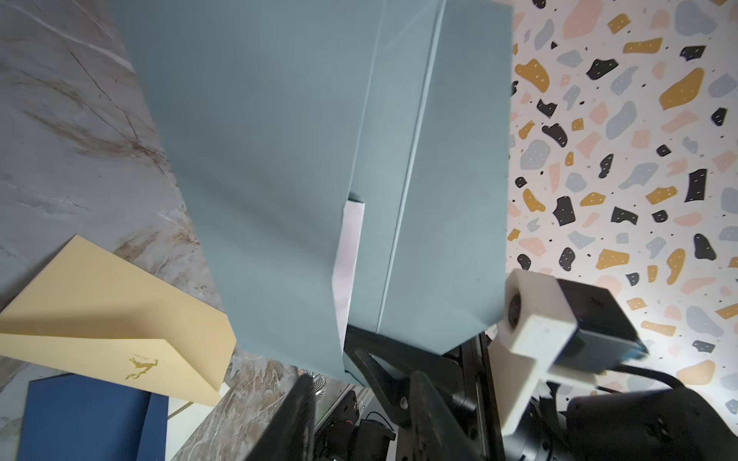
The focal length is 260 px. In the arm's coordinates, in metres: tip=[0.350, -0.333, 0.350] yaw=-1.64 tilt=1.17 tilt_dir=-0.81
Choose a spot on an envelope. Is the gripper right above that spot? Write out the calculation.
Envelope: pixel (96, 320)
Where the gripper would land: (103, 346)
Offset right in the image ≈ -0.001 m
Offset up in the image ≈ 0.022 m
Image right, in the arm's axes = (cos(yaw), sin(yaw)) = (cos(-1.64), sin(-1.64)) = (-0.069, -0.998)
Image up, in the arm's axes = (-sin(yaw), cos(yaw)) = (0.998, -0.069)
Move = offset right × image right + offset up × image up = -0.001 × (-0.069, -0.998) + 0.022 × (0.998, -0.069) = (0.022, -0.001) m
Target = tip + move = (0.350, -0.333) + (0.022, -0.001) = (0.372, -0.334) m
Length of the move = √(0.022² + (-0.001)²) = 0.022 m
Lined up (within 0.02 m)? 0.022 ≥ 0.02, so no
